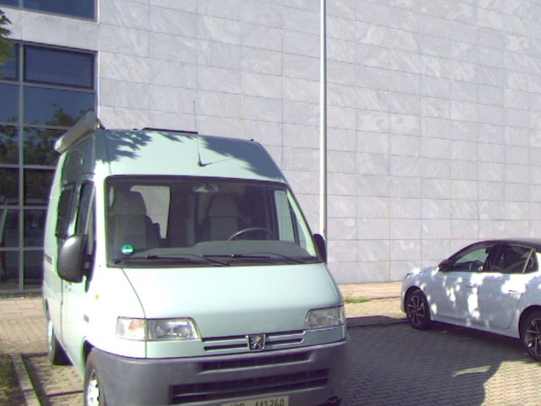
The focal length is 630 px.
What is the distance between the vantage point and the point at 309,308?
4.70 metres

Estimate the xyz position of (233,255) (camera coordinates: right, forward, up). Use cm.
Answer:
(-27, 474, -38)

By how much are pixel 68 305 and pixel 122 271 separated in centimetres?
104

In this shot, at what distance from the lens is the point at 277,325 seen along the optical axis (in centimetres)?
447

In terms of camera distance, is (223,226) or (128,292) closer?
(128,292)

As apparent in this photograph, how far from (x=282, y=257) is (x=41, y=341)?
466 centimetres

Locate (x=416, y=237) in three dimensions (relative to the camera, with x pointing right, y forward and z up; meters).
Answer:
(4.38, 18.44, -0.99)

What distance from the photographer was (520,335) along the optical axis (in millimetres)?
7524

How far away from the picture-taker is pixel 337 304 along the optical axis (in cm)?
483

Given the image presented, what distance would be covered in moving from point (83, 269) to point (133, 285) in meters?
0.63

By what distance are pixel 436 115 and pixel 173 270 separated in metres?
15.8

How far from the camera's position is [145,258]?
14.6ft

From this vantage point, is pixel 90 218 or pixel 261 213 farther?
pixel 261 213

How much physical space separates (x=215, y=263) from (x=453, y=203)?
620 inches

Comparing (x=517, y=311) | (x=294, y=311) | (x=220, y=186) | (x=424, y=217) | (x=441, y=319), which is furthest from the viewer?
(x=424, y=217)

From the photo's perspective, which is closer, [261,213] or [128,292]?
[128,292]

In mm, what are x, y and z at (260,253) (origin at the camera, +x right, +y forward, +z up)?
(-69, 4928, -378)

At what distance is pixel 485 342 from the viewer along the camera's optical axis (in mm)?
8191

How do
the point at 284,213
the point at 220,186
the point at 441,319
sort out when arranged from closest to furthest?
the point at 284,213
the point at 220,186
the point at 441,319

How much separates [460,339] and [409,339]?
75 centimetres

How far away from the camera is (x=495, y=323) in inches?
315

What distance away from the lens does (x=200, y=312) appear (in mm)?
4238

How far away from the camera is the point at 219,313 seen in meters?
4.30
